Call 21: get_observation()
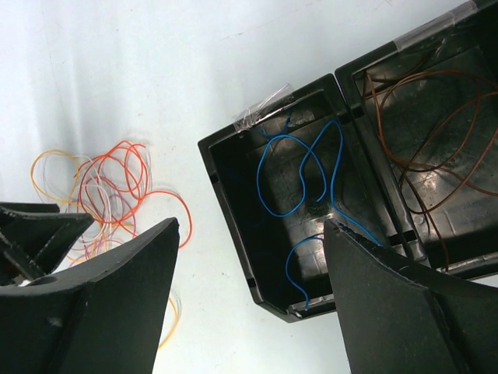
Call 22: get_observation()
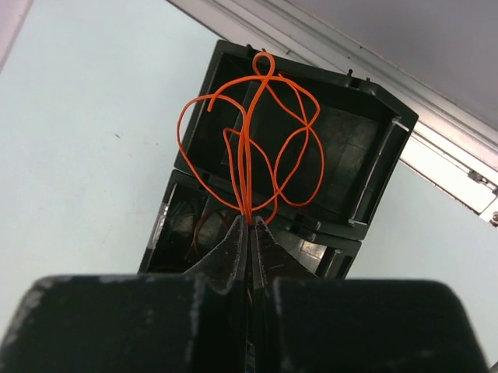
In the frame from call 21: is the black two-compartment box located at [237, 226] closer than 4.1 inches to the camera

No

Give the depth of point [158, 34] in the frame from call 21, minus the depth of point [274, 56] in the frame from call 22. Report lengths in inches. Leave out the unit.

4.4

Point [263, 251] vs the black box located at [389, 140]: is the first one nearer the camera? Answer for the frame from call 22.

Yes

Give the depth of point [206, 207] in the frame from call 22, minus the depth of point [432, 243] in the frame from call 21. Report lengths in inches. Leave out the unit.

3.5

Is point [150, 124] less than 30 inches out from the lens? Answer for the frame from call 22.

Yes

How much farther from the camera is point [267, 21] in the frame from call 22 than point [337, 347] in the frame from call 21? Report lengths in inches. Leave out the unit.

2.3

